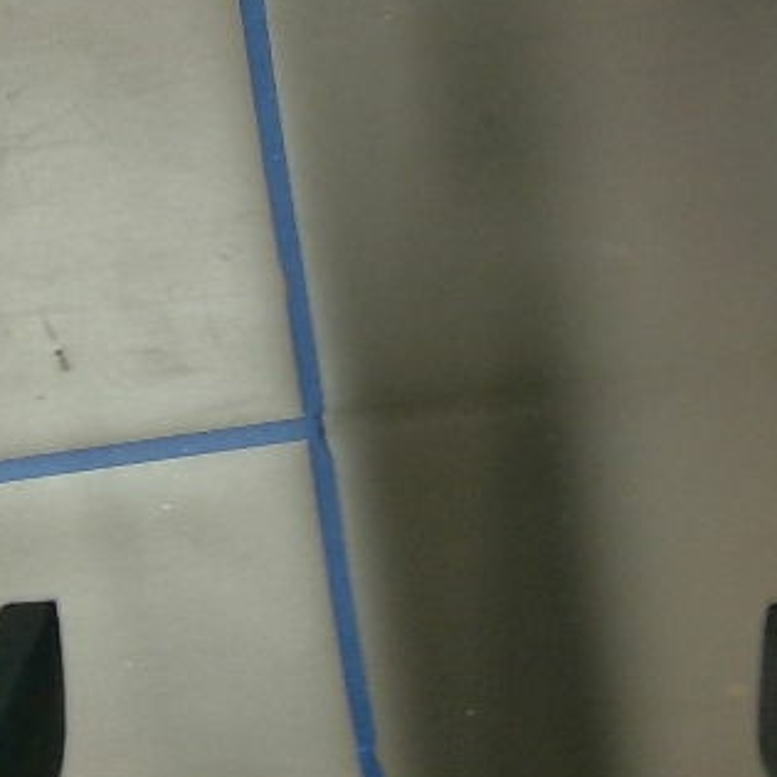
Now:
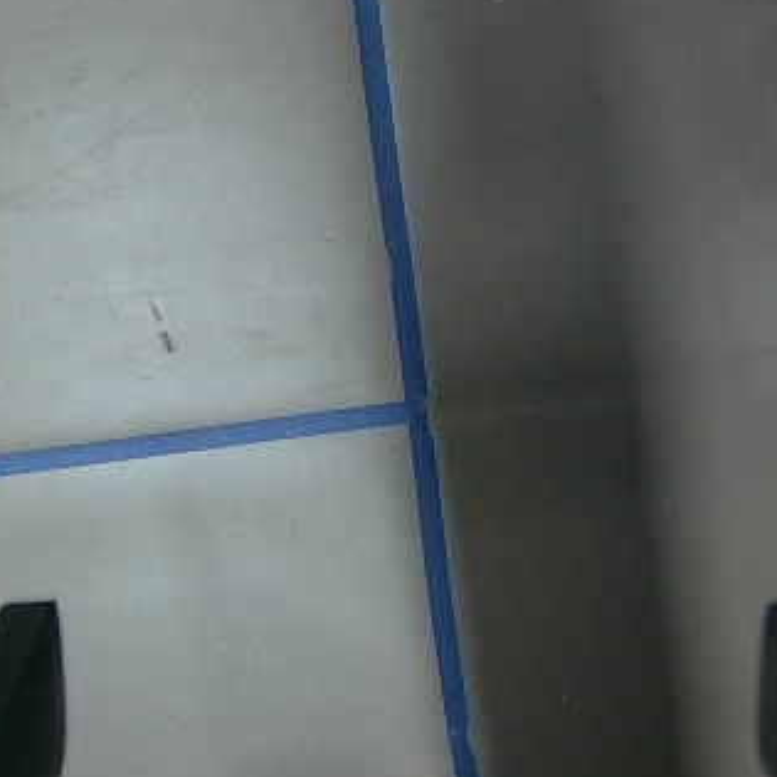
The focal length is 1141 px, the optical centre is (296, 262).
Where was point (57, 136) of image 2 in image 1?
out of view
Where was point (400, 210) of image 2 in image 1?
[294, 227]
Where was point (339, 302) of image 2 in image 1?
[234, 319]
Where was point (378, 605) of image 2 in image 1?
[279, 621]
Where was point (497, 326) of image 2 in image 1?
[392, 342]
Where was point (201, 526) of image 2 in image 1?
[99, 545]
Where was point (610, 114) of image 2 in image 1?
[501, 130]
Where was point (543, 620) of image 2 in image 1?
[444, 633]
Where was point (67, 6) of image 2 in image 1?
out of view
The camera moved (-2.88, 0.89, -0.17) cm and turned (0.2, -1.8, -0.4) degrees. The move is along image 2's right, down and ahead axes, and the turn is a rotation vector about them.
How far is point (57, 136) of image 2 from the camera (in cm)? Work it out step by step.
In image 1: out of view, so can't triangulate
Depth by eye ≈ 46.8 cm
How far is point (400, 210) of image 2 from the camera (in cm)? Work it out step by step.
In image 1: (294, 227)
Lens distortion: small
Without the rotation = (294, 227) rotated by (-0.2, 1.8, 0.4) degrees = (330, 231)
Shift in x = 330 − 400 = -70 px
Pixels from centre = 330 − 296 = 34 px
Depth = (focal length × move right − pixels from centre × move ahead) ÷ shift = (1141 × (-2.88) − 34 × (-0.17)) ÷ (-70) = (-3286.08 − (-5.78)) ÷ (-70) = -3280.3 ÷ (-70) = 46.9 cm
